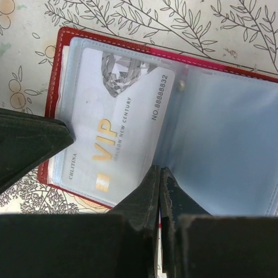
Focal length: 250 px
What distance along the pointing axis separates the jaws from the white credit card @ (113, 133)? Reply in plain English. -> Ignoring sideways offset, the white credit card @ (113, 133) is ahead of the fingertips along the tool axis by 0.017 m.
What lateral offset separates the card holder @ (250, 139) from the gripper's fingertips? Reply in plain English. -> Lining my fingers up with the card holder @ (250, 139) takes a sideways move of 0.046 m right.
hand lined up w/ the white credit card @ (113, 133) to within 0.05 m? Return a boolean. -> True
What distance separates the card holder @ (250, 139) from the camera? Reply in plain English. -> The card holder @ (250, 139) is at a depth of 0.129 m.
